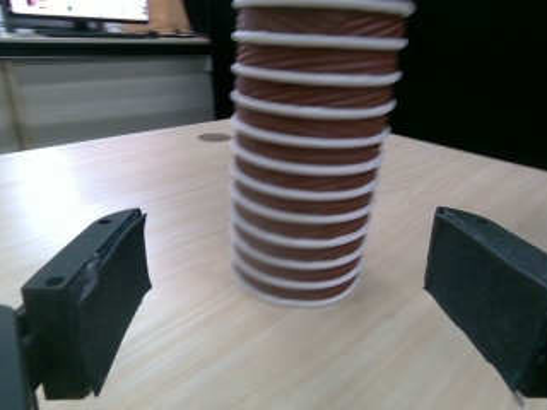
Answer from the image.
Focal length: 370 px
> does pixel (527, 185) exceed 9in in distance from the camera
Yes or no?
Yes
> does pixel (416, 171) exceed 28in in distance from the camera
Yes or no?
No
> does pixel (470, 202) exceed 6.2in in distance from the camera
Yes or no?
Yes
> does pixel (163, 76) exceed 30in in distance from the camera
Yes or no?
Yes
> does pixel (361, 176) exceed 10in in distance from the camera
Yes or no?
No
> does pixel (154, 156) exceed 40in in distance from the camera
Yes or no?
No
